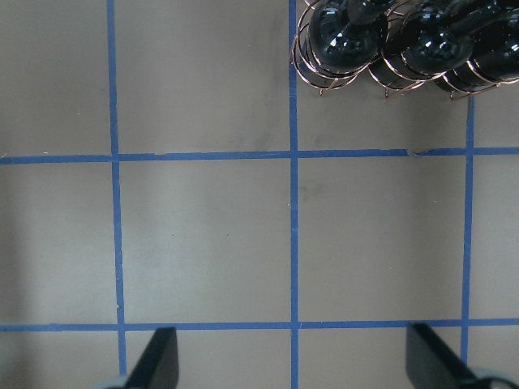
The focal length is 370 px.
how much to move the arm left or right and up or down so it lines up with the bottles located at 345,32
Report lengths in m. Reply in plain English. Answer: I'd say 0.059 metres right and 0.182 metres up.
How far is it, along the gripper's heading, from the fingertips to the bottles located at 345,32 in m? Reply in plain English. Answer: That'd be 0.176 metres.
